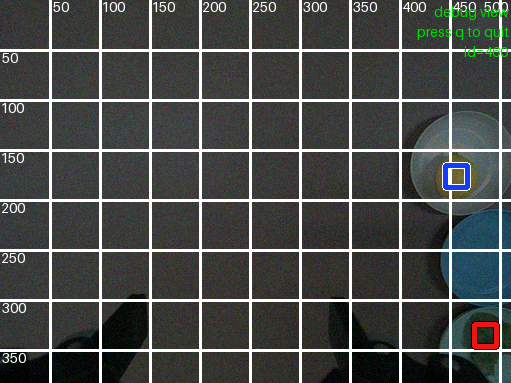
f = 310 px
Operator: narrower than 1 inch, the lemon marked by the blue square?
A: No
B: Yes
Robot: A
